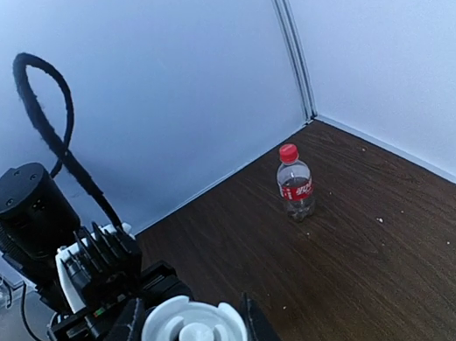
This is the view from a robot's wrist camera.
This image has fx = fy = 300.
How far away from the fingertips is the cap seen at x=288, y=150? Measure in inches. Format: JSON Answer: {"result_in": 16.5}
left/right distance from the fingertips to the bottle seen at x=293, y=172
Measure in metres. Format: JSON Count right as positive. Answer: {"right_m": 0.180}
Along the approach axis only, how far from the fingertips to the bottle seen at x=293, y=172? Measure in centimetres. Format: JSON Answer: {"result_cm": 37.2}
